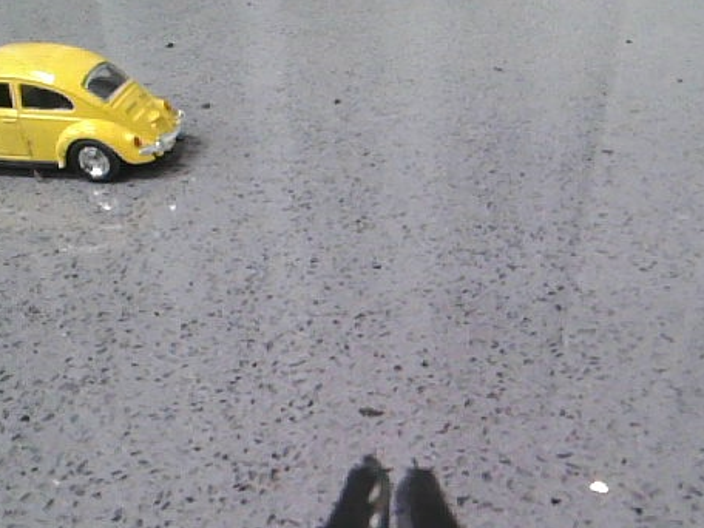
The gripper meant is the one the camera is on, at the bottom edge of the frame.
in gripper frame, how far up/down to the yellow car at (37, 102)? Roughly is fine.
up 2 inches

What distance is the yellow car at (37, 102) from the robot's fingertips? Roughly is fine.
roughly 9 inches

